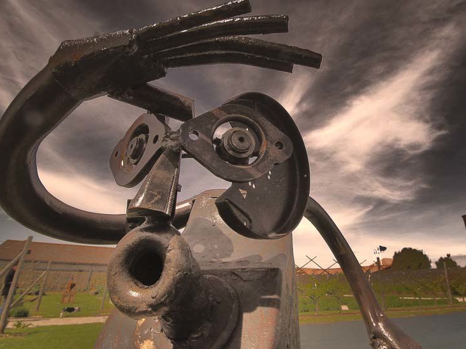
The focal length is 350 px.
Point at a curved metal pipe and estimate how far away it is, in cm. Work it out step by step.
Position in the image: (24, 173)
Edges: (7, 108), (89, 242)
Size in the image = sqrt((89 - 7)**2 + (242 - 108)**2) = 157 px
Actual size ~ 28.7 cm
Depth = focal length * actual size / size in the image = 350 * 28.7 / 157 = 64.0 cm
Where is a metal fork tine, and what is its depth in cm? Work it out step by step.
Position in the image: (247, 49)
Edges: (155, 53), (322, 56)
Size in the image = sqrt((322 - 155)**2 + (56 - 53)**2) = 167 px
Actual size ~ 31.2 cm
Depth = focal length * actual size / size in the image = 350 * 31.2 / 167 = 65.4 cm
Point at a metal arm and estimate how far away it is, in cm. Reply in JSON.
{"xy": [126, 85], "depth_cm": 61.2}
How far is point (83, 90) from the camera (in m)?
0.58
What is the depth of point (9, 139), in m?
0.60
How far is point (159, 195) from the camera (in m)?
0.57
